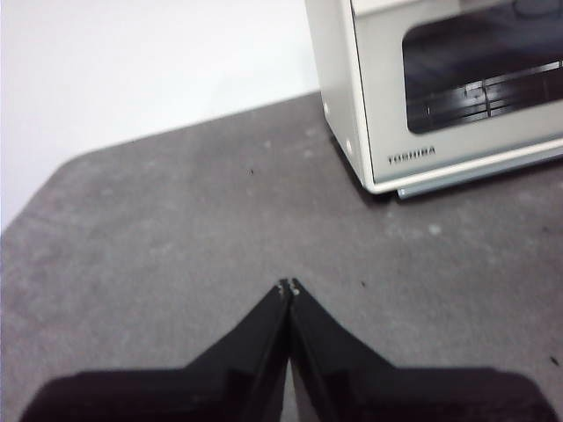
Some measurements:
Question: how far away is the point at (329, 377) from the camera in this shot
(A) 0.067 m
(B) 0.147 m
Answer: (A)

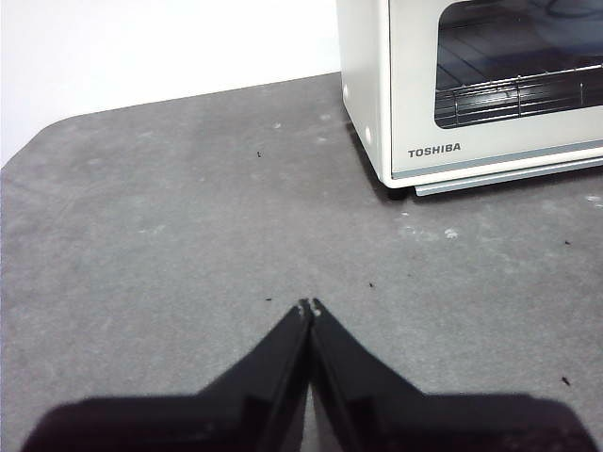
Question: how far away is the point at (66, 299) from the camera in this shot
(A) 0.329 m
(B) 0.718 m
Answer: (A)

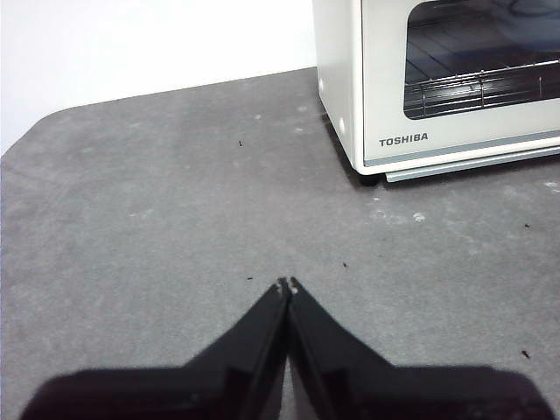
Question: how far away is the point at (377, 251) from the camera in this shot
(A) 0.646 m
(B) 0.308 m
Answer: (B)

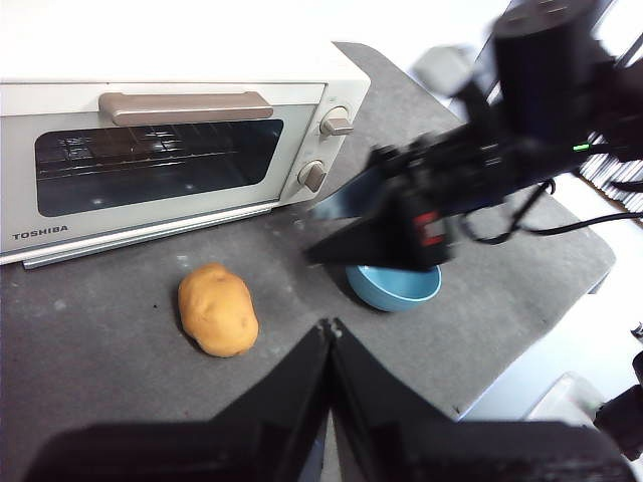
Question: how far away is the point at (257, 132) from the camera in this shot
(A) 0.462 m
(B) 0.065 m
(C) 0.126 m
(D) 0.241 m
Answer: (A)

